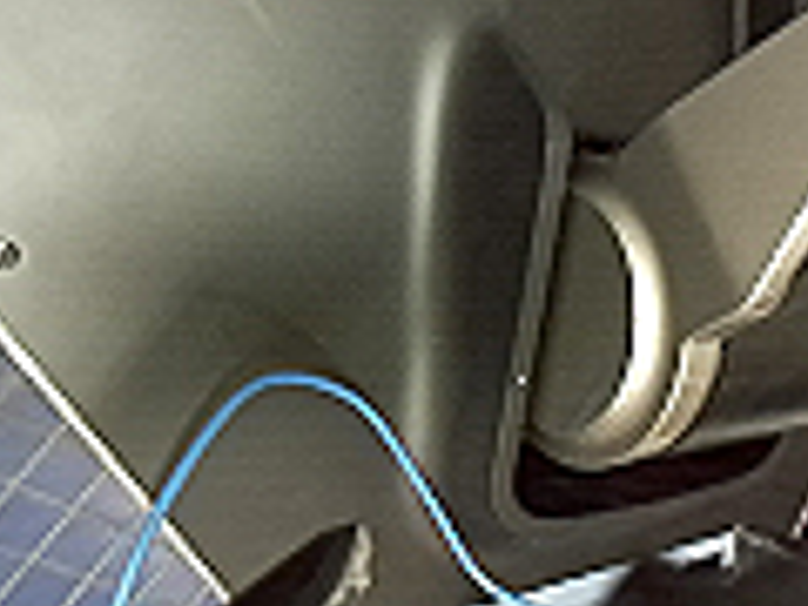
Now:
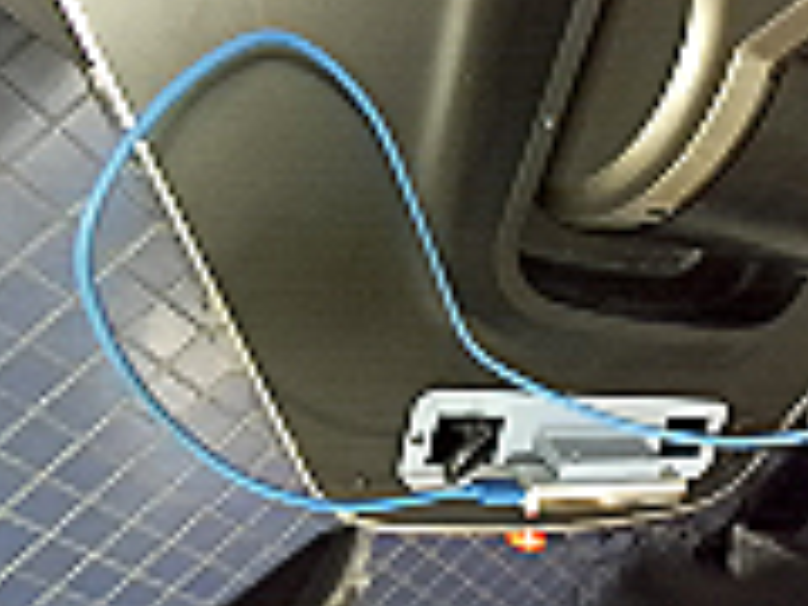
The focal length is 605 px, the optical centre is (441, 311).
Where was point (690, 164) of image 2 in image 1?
[663, 430]
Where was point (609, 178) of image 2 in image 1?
[588, 436]
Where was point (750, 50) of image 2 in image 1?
[697, 341]
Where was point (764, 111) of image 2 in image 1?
[721, 375]
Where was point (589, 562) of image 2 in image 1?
out of view
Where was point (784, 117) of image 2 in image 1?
[741, 373]
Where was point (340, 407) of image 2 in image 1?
out of view
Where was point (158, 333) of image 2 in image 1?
hidden
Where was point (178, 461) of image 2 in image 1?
out of view
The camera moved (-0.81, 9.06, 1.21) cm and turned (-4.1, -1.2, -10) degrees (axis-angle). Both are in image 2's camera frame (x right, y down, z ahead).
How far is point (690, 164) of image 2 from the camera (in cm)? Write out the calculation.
Same point in image 1: (663, 430)
Lens distortion: small
With the camera's turn undone = (663, 430) rotated by (4.1, 1.2, 10) degrees = (654, 424)
Disparity in y = 424 - 164 = 260 px
Pixels from centre = 424 - 311 = 113 px
Depth = (focal length * move down - pixels from centre * move ahead) / disparity = (605 * 9.06 - 113 * 1.21) / 260 = (5481.3 - 136.73) / 260 = 5344.57 / 260 = 20.6 cm
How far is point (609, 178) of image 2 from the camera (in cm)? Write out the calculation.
Same point in image 1: (588, 436)
Lens distortion: small
With the camera's turn undone = (588, 436) rotated by (4.1, 1.2, 10) degrees = (579, 417)
Disparity in y = 417 - 178 = 239 px
Pixels from centre = 417 - 311 = 106 px
Depth = (focal length * move down - pixels from centre * move ahead) / disparity = (605 * 9.06 - 106 * 1.21) / 239 = (5481.3 - 128.26) / 239 = 5353.04 / 239 = 22.4 cm
